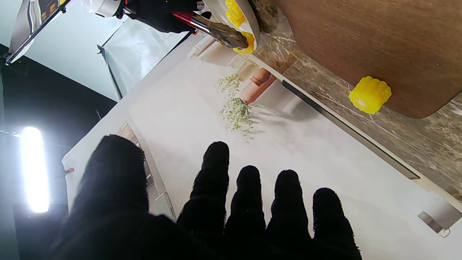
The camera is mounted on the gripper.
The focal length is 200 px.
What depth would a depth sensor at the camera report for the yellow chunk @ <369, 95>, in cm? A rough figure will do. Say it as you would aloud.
Twenty-seven centimetres
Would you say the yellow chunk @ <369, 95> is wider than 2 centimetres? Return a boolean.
True
